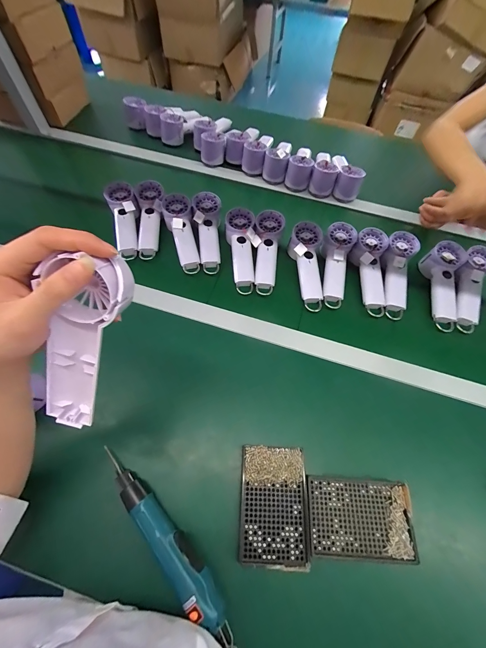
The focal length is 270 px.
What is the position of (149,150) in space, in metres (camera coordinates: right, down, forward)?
(-0.280, -0.518, 0.800)

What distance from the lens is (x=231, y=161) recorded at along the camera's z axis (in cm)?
76.2

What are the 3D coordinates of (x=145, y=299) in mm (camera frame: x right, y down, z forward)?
(-197, -50, 543)

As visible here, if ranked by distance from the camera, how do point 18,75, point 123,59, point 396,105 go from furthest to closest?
point 396,105, point 123,59, point 18,75

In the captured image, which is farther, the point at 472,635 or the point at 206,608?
the point at 472,635

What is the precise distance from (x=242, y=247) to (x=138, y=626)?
572 millimetres

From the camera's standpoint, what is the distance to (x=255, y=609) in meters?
0.578

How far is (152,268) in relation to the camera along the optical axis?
0.578 metres

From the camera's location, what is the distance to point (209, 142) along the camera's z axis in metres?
0.730

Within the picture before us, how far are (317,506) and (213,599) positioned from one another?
16.1cm

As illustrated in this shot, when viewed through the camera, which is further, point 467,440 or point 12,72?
point 12,72

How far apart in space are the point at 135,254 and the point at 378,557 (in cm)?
64.8

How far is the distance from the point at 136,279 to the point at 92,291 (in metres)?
0.357

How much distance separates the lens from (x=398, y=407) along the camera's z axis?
1.584ft

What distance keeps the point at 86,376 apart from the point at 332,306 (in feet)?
1.463

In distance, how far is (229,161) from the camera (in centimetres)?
76.6

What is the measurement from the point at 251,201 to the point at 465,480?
2.461 feet

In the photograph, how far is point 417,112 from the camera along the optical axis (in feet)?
6.485

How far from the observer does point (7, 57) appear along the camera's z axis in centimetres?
102.4

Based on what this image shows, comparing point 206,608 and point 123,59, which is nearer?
point 206,608

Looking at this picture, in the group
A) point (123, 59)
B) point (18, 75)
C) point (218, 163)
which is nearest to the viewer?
point (218, 163)

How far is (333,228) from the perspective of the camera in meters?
0.587

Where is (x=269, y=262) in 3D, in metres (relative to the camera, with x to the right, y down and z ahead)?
(0.055, -0.129, 0.564)
